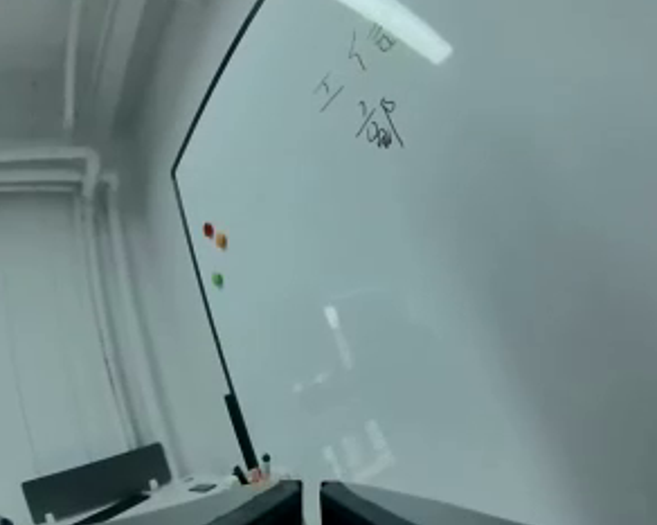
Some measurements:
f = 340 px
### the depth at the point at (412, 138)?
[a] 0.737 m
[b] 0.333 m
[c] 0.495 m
[b] 0.333 m

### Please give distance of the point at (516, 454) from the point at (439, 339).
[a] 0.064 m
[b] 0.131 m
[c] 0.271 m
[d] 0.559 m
[b] 0.131 m

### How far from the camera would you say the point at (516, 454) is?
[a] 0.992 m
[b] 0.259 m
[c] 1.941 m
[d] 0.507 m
[b] 0.259 m

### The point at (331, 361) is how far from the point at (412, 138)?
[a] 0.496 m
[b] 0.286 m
[b] 0.286 m

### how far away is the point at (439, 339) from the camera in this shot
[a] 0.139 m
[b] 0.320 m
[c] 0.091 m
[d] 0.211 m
[b] 0.320 m

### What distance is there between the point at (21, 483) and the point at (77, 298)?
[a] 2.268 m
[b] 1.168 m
[b] 1.168 m

